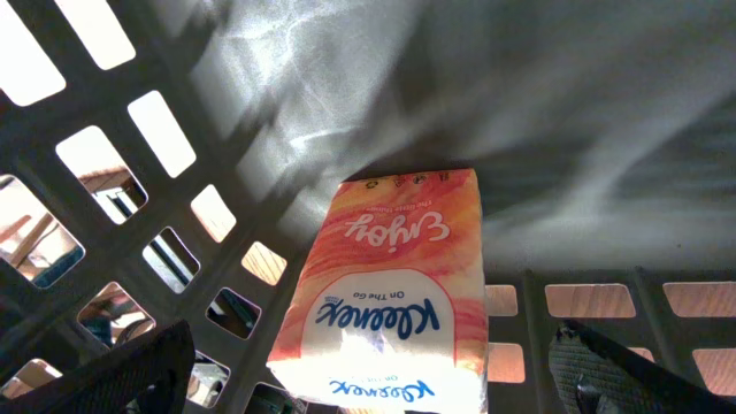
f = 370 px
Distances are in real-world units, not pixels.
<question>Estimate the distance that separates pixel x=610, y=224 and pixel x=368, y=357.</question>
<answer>4.0 inches</answer>
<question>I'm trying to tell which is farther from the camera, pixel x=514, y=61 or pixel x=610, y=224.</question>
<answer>pixel x=610, y=224</answer>
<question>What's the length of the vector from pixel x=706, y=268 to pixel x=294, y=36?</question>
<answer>6.2 inches</answer>
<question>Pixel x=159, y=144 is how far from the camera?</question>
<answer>4.6 inches</answer>
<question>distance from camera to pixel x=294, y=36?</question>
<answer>4.5 inches</answer>
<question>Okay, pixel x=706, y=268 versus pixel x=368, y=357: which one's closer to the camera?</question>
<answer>pixel x=368, y=357</answer>
